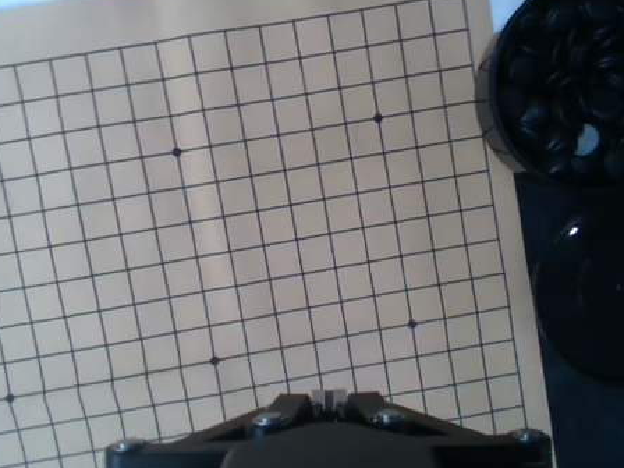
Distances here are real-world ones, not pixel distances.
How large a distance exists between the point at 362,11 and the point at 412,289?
0.615 ft

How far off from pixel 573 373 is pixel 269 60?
0.30 meters

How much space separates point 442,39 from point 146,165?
0.21 m

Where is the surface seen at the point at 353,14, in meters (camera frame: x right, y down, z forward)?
(0.027, -0.144, 0.412)

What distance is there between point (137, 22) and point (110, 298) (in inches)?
7.09

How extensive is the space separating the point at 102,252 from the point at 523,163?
27.5cm

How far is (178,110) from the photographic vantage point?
416 mm

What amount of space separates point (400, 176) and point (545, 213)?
0.337ft

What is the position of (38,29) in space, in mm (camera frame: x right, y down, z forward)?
(-174, -130, 410)

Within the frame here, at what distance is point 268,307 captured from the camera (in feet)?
1.40

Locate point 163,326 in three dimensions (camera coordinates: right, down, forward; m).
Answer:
(-0.099, 0.062, 0.427)

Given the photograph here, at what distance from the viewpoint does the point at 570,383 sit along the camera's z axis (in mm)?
433

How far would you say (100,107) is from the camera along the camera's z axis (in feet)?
1.36

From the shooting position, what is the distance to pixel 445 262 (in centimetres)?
42.5

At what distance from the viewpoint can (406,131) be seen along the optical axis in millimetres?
419

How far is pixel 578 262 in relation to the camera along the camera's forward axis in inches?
16.70

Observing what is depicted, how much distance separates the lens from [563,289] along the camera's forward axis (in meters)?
0.43

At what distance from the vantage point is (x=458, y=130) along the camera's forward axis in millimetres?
419
